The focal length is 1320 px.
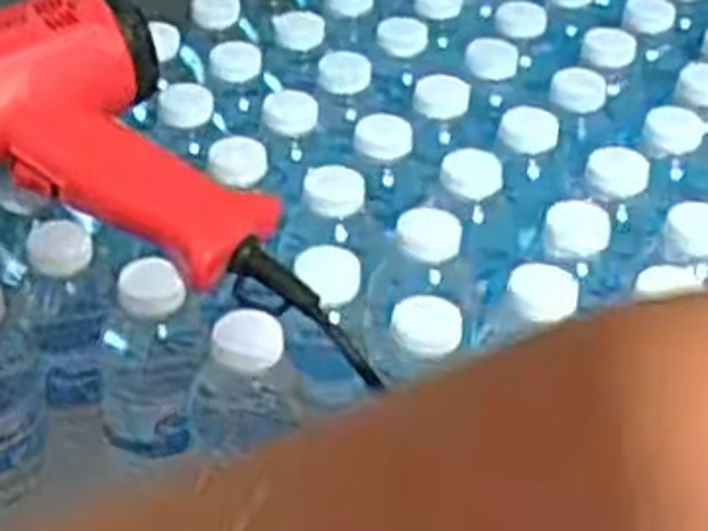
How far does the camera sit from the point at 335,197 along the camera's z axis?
68.0 cm

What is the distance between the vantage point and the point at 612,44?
2.629 feet

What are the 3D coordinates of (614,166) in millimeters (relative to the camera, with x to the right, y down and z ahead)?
(134, -52, 691)

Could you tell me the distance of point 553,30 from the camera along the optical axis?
860 millimetres

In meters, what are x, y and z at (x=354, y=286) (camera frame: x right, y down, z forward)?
(0.000, 0.009, 0.626)

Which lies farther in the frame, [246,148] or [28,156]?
[246,148]

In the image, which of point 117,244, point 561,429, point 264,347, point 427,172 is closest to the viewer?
point 561,429

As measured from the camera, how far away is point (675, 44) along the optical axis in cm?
90.2

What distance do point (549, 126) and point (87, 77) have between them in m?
0.256

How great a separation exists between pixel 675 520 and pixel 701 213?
347 millimetres

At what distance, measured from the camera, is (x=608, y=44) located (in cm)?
80.3

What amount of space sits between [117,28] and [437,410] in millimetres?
381

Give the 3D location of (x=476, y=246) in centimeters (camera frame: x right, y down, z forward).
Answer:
(6.9, -1.1, 75.7)

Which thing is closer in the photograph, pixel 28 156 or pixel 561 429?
pixel 561 429

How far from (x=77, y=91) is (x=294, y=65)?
22.9 cm

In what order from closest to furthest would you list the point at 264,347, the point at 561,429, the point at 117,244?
the point at 561,429, the point at 264,347, the point at 117,244

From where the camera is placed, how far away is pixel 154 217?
2.013 ft

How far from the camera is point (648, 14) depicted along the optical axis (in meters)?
0.841

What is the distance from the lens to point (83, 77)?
64.1cm

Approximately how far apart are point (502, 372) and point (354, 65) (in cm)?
46.6

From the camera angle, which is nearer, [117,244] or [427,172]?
[117,244]

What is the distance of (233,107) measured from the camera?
81.0cm

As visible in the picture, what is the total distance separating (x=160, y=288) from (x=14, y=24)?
0.514 feet
